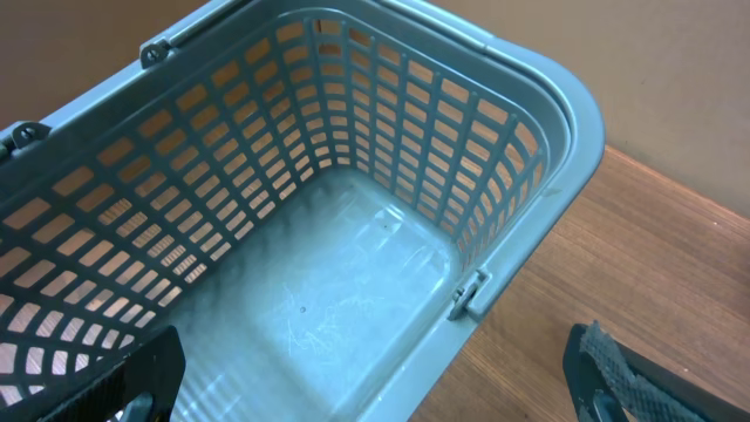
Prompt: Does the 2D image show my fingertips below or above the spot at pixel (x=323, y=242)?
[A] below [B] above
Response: [A] below

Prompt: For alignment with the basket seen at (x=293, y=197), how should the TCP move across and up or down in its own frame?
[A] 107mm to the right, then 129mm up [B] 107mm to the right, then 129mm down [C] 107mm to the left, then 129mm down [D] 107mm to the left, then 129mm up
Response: [C] 107mm to the left, then 129mm down

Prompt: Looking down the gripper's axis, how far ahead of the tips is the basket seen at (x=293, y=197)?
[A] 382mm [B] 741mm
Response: [A] 382mm

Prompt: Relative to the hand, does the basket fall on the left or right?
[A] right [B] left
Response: [B] left

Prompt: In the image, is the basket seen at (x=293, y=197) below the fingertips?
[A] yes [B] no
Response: [B] no

